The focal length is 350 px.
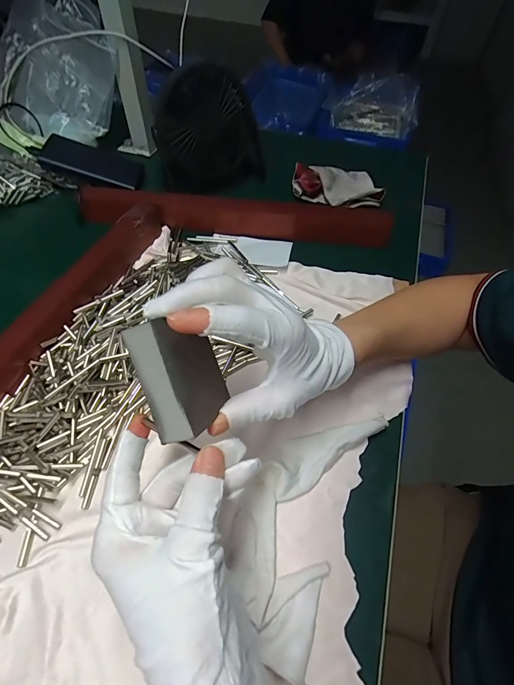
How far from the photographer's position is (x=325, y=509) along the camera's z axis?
27.5cm

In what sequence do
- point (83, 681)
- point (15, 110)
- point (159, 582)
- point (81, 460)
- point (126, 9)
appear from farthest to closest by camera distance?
1. point (15, 110)
2. point (126, 9)
3. point (81, 460)
4. point (83, 681)
5. point (159, 582)

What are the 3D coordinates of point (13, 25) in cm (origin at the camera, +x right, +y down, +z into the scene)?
(-31.6, -41.2, 45.9)

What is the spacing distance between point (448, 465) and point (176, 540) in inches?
18.11

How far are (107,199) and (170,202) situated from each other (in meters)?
0.08

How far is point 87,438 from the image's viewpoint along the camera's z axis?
302mm

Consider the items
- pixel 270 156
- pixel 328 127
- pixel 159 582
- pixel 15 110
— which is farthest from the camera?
pixel 328 127

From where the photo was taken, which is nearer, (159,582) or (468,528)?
(159,582)

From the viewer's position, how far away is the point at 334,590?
0.24 meters

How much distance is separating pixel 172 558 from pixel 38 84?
2.107 feet

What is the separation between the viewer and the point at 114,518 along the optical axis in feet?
0.59

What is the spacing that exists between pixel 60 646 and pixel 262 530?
14.5 cm

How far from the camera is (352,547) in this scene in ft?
0.85

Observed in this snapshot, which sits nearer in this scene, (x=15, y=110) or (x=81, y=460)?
(x=81, y=460)

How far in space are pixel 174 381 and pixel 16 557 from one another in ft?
0.65

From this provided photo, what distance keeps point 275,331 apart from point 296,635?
0.632 feet

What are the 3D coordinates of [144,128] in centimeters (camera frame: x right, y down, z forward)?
(-17.0, -32.4, 53.6)

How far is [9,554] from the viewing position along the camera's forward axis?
258 millimetres

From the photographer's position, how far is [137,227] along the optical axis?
16.39 inches

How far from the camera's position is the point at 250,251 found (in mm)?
432

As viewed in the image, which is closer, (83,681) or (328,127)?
(83,681)

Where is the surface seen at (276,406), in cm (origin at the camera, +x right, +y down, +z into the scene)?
(1.3, 4.1, 22.7)

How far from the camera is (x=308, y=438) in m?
0.30
